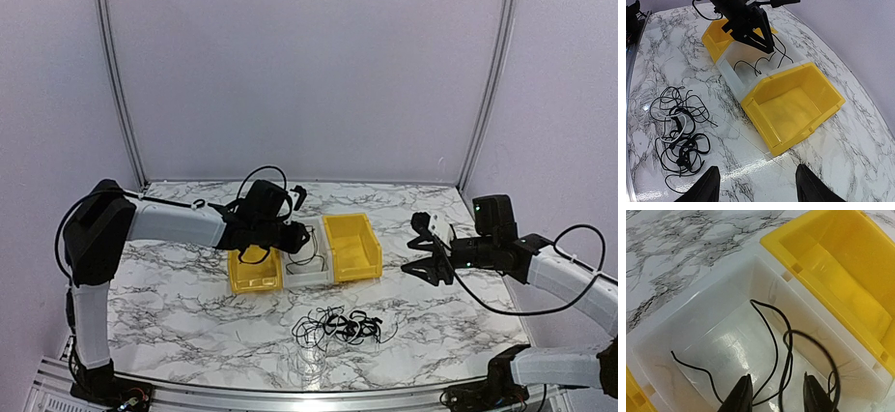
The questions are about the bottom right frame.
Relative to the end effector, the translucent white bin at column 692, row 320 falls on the left.
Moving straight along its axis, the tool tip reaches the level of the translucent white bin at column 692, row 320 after 0.04 meters.
